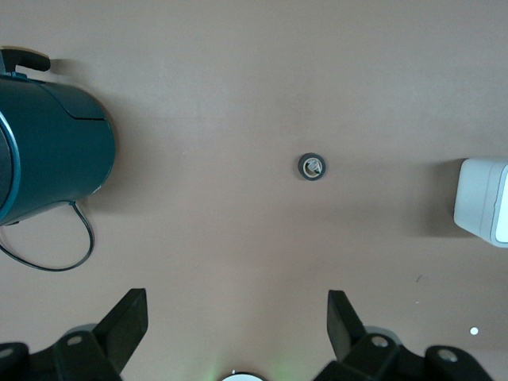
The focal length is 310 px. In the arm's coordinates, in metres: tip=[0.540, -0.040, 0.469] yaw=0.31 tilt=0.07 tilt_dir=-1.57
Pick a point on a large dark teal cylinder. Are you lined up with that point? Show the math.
Large dark teal cylinder: at (57, 140)
Where the gripper would land: (256, 187)
Offset right in the image ≈ -0.287 m
Offset up in the image ≈ 0.100 m
Image right, in the arm's axes = (cos(yaw), sin(yaw)) = (cos(0.31), sin(0.31)) = (0.952, 0.305)
Image up, in the arm's axes = (-sin(yaw), cos(yaw)) = (-0.305, 0.952)
Move = offset right × image right + offset up × image up = -0.287 × (0.952, 0.305) + 0.100 × (-0.305, 0.952) = (-0.304, 0.008) m
Goal = tip + move = (0.540, -0.040) + (-0.304, 0.008) = (0.236, -0.032) m
Distance to move = √((-0.304)² + 0.008²) = 0.304 m
Lined up (within 0.02 m)? 0.304 ≥ 0.02, so no
